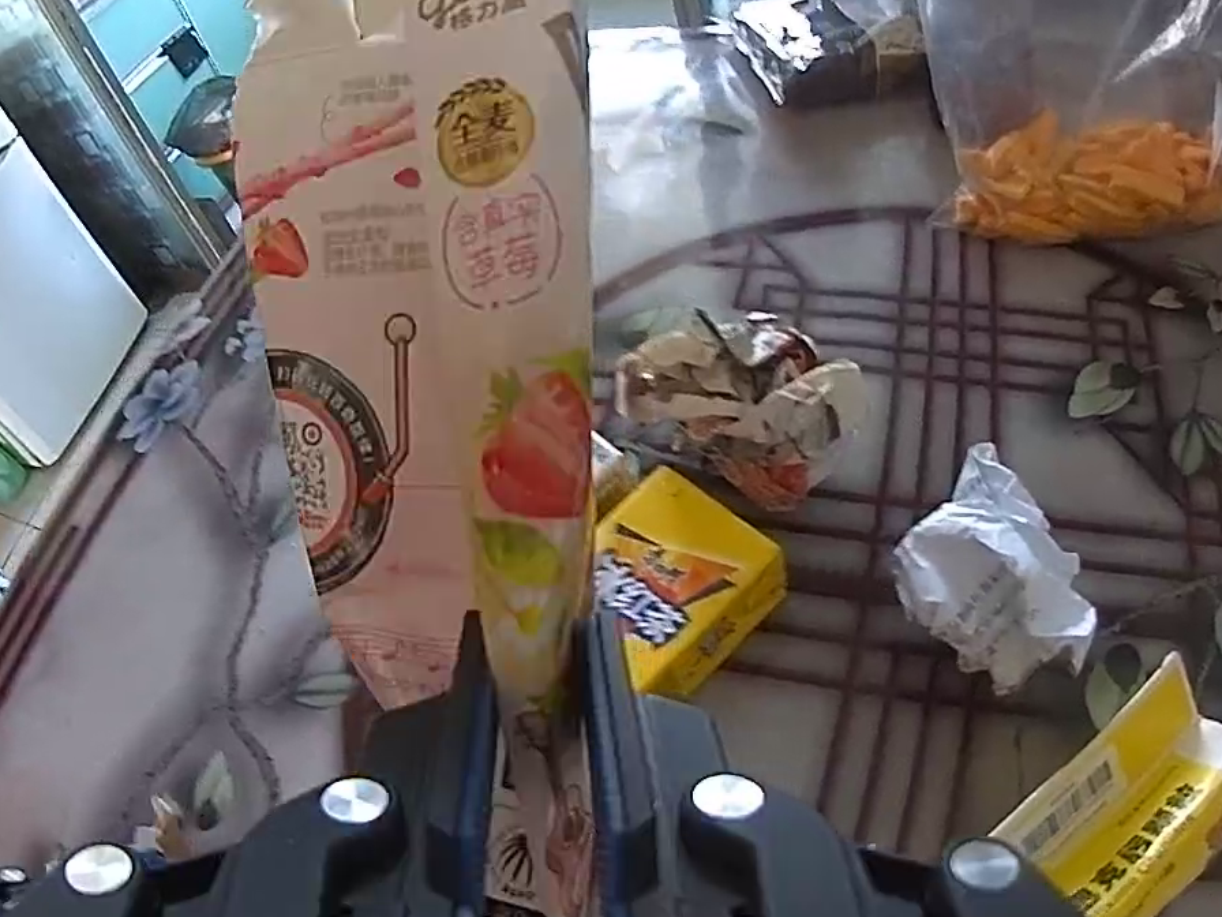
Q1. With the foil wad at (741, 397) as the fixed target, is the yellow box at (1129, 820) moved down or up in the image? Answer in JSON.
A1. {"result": "up"}

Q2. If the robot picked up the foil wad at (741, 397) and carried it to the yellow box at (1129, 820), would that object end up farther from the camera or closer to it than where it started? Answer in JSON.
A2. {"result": "closer"}

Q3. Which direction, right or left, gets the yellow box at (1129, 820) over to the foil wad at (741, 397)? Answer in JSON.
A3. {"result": "left"}

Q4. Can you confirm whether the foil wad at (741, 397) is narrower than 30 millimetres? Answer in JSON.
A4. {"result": false}

